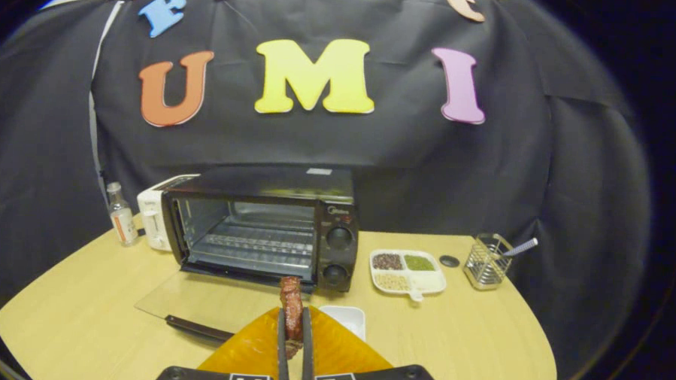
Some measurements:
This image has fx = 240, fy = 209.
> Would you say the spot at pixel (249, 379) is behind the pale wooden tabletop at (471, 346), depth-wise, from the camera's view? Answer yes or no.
No.
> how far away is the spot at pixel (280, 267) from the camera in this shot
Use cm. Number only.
42.0
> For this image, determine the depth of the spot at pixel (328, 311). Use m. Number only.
0.309
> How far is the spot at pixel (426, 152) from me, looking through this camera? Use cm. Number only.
70.8
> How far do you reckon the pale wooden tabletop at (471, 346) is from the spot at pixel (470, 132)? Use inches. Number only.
26.7
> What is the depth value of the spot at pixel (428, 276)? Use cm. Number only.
45.0
